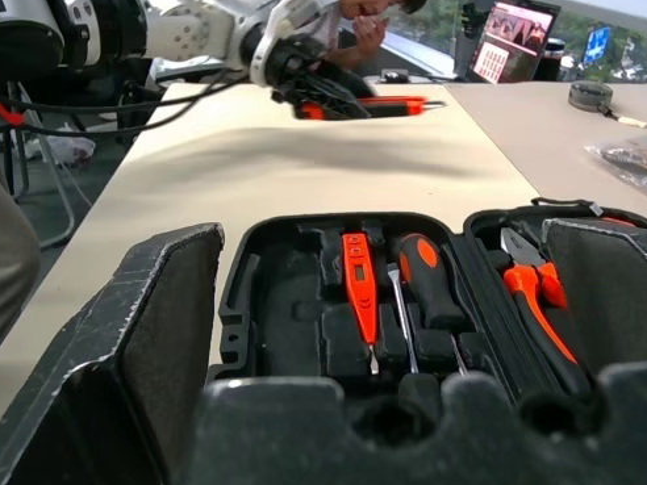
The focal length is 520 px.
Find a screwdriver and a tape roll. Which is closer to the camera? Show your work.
Screwdriver: at (360, 283), depth ≈ 30.6 cm
Tape roll: at (588, 95), depth ≈ 67.8 cm
Compare the depths: 30.6 < 67.8
Answer: screwdriver
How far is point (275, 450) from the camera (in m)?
0.043
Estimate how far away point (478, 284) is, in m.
0.303
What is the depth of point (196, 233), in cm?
9.0
